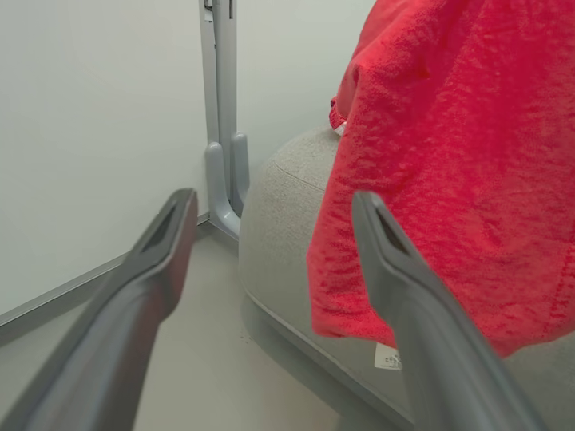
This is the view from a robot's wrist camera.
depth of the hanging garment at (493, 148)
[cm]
19.6
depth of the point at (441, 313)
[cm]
7.9
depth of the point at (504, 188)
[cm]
19.5
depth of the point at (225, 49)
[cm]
70.8
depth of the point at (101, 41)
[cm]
54.2
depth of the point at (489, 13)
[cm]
18.7
